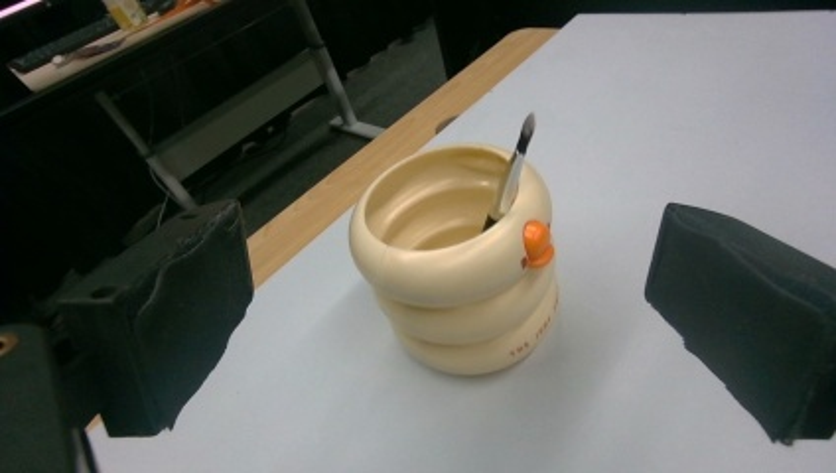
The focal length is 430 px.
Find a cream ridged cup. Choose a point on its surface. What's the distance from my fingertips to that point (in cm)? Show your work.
Where the fingertips would meet: at (456, 244), depth ~ 11.2 cm
Cream ridged cup: at (462, 280), depth ~ 18.6 cm
Ahead = object depth - fingertip depth = 18.6 - 11.2 = 7.4 cm
Right of the fingertips ~ 0.9 cm
Down from the fingertips ~ 1.7 cm
Total distance = sqrt(ahead**2 + right**2 + down**2) = sqrt(7.4**2 + 0.9**2 + 1.7**2) = 7.6 cm
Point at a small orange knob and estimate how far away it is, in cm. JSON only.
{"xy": [535, 231], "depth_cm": 18.6}
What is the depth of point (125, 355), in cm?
6.1
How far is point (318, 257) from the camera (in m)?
0.360
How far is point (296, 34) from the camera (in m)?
1.830
